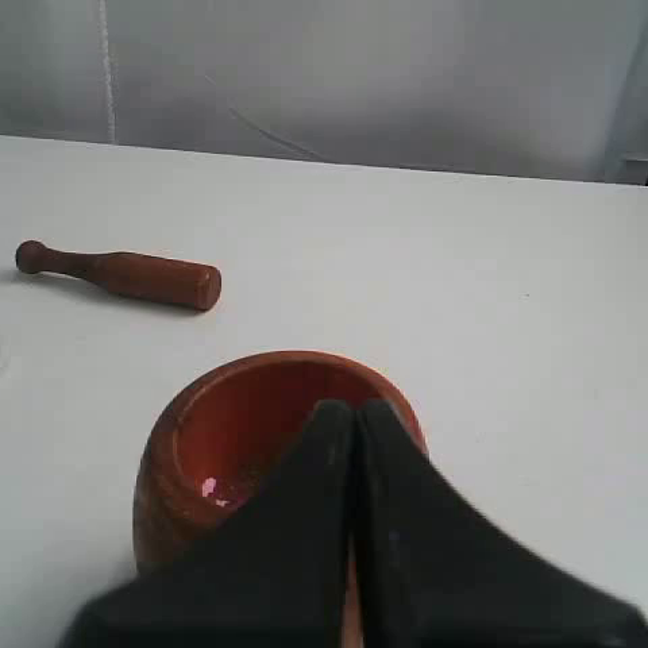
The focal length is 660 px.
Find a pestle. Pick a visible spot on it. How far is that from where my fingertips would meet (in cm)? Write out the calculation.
Where the fingertips would meet: at (352, 484), depth ≈ 12.0 cm
Pestle: at (120, 274), depth ≈ 45.9 cm
Ahead = object depth - fingertip depth = 45.9 - 12.0 = 33.9 cm
Right of the fingertips ≈ -15.5 cm
Down from the fingertips ≈ -4.9 cm
Straight-line distance = sqrt(ahead^2 + right^2 + down^2) = sqrt(33.9^2 + (-15.5)^2 + (-4.9)^2) = 37.6 cm
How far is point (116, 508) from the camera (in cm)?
32.1
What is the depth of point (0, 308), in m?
0.45
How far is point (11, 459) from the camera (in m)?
0.34
